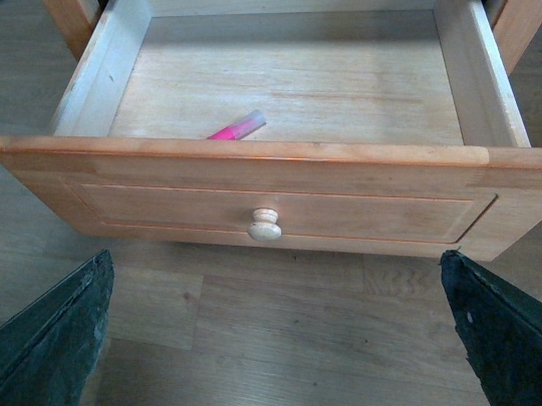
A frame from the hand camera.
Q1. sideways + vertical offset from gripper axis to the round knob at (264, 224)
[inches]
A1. To line the gripper up with the round knob at (264, 224) in its own frame, it should move 0.4 inches to the right and 4.3 inches down.

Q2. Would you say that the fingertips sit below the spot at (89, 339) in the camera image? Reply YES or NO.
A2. NO.

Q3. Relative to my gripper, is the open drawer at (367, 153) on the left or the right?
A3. Right, as far as I can tell.

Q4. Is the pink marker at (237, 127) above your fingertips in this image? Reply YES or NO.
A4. YES.

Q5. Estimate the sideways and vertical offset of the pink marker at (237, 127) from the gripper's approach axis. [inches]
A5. The in-plane displacement from the gripper axis to the pink marker at (237, 127) amounts to 0.4 inches to the left and 3.3 inches down.

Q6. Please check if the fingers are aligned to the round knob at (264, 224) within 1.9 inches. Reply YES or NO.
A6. NO

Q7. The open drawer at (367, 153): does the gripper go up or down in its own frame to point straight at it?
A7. For pointing at the open drawer at (367, 153), the required vertical shift in the end effector's frame is down.

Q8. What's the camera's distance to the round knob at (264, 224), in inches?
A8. It's about 11.4 inches away.

